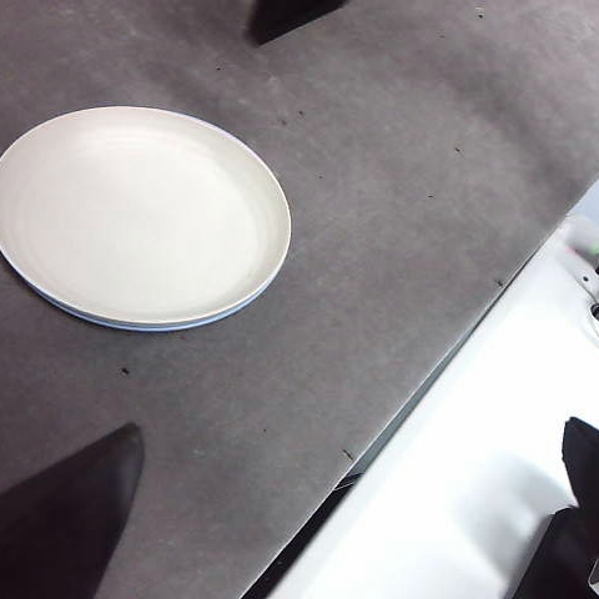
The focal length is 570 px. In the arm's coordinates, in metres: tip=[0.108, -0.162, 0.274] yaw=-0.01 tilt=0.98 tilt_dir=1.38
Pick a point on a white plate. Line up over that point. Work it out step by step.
White plate: pixel (134, 212)
Spot straight below the gripper: (244, 595)
Offset right in the image ≈ -0.113 m
Offset up in the image ≈ 0.255 m
Image right, in the arm's axes = (cos(yaw), sin(yaw)) = (cos(-0.01), sin(-0.01)) = (1.000, -0.010)
Image up, in the arm's axes = (-sin(yaw), cos(yaw)) = (0.010, 1.000)
Move = offset right · image right + offset up · image up = -0.113 · (1.000, -0.010) + 0.255 · (0.010, 1.000) = (-0.110, 0.256) m
Target = tip + move = (0.108, -0.162) + (-0.110, 0.256) = (-0.002, 0.094) m
Length of the move = √((-0.110)² + 0.256²) = 0.279 m
Lined up already (within 0.02 m)? 0.279 ≥ 0.02, so no
